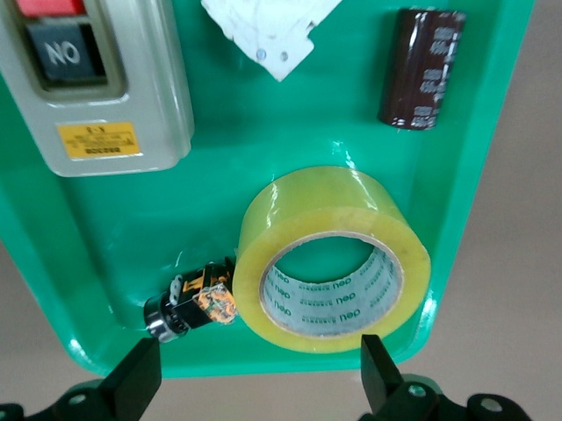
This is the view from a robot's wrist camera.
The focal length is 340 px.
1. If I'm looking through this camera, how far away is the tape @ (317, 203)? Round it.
approximately 7 in
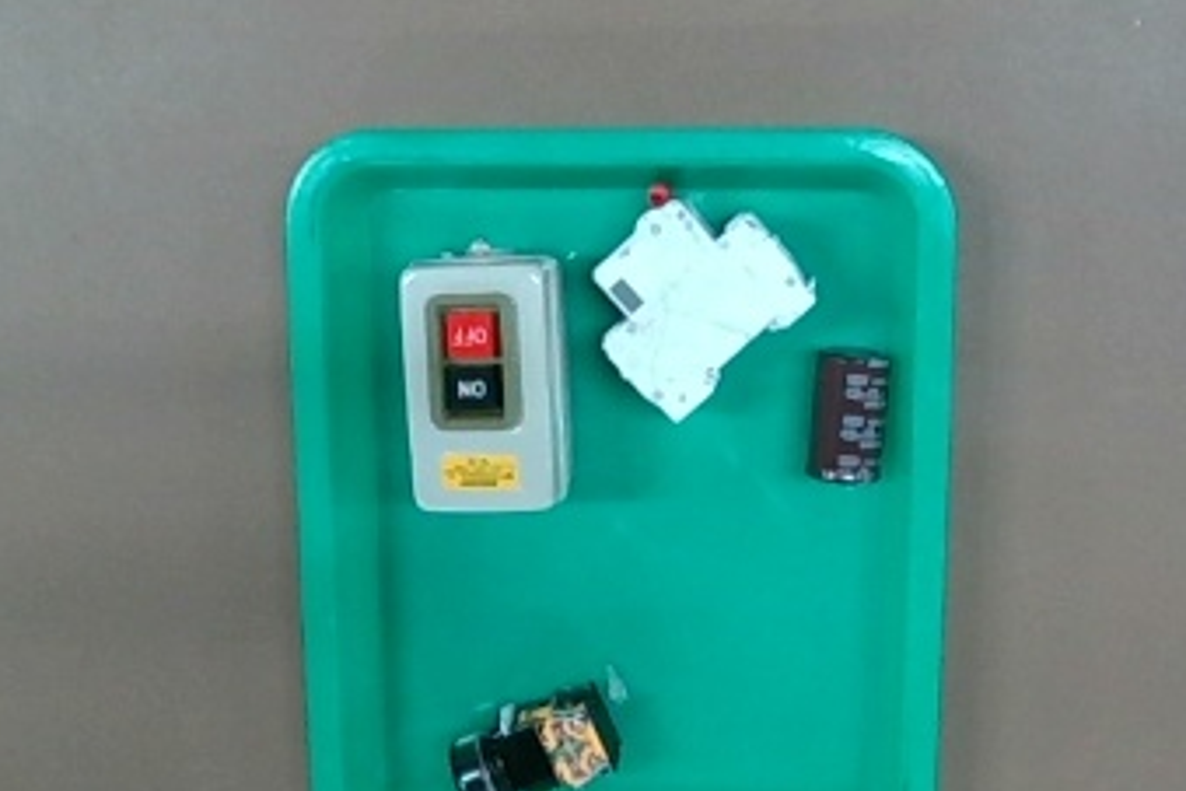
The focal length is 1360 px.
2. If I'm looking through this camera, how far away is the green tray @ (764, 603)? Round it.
approximately 23 in
